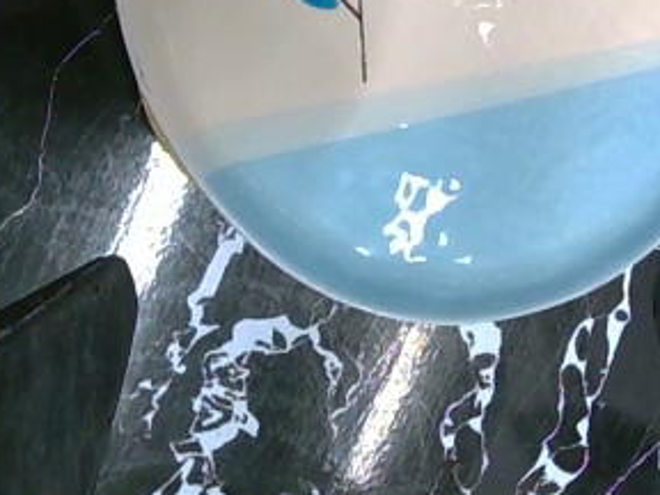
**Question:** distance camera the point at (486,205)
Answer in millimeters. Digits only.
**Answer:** 246

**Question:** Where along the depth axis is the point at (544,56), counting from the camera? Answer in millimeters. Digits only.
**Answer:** 238

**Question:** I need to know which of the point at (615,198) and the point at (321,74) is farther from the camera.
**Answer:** point at (615,198)

